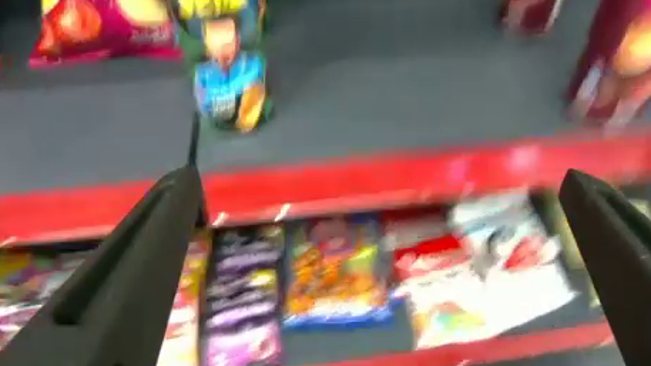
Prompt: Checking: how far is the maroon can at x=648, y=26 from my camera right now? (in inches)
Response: 13.1 in

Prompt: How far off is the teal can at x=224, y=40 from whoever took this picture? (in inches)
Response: 13.5 in

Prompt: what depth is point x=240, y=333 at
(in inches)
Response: 27.3 in

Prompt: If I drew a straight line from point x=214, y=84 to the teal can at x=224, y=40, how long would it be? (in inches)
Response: 1.4 in

